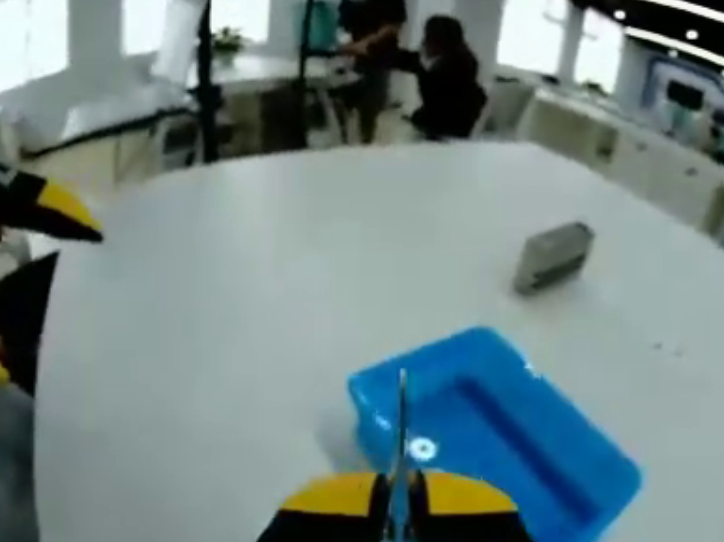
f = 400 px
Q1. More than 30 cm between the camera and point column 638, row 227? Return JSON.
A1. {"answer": true}

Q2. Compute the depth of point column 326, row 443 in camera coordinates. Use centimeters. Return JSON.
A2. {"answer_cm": 25.9}

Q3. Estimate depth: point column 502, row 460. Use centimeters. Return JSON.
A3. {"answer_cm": 24.7}

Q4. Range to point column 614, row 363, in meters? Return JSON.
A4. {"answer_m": 0.337}

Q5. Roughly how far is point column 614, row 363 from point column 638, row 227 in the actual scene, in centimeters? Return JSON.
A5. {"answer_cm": 46.6}

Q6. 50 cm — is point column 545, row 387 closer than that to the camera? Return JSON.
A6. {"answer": true}

